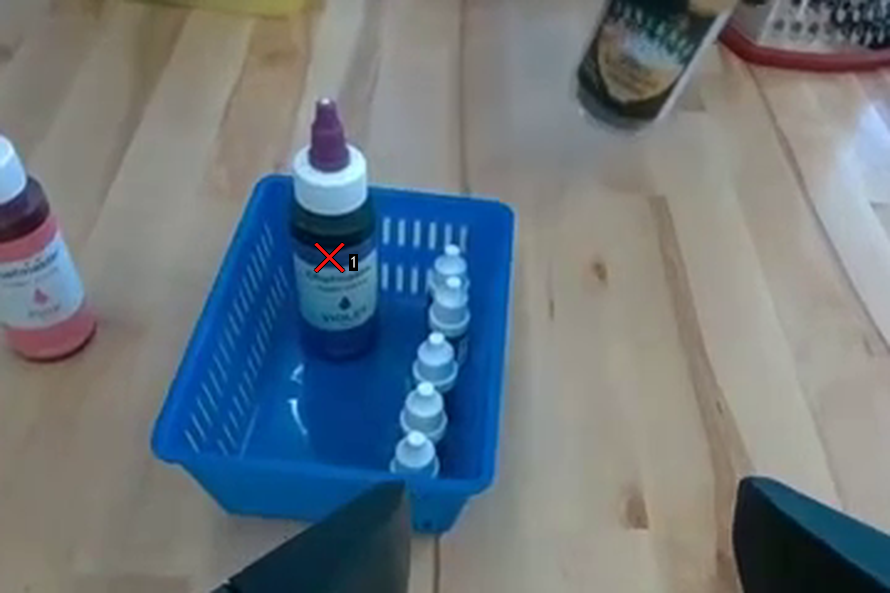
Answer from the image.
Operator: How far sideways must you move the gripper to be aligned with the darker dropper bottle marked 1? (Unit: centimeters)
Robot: 8.4 centimeters to the left.
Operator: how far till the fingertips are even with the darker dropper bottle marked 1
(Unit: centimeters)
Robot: 21.9 centimeters.
